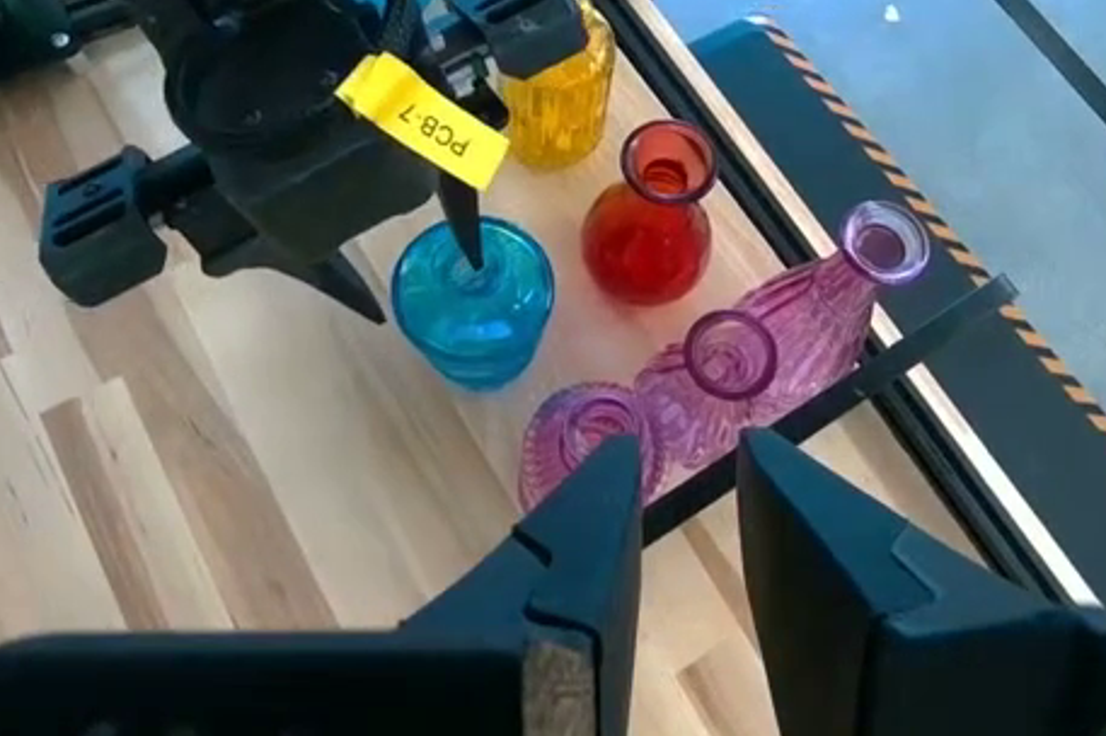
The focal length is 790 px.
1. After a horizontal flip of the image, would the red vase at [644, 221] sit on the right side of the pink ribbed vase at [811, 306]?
yes
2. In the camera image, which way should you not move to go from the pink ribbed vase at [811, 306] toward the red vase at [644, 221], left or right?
right
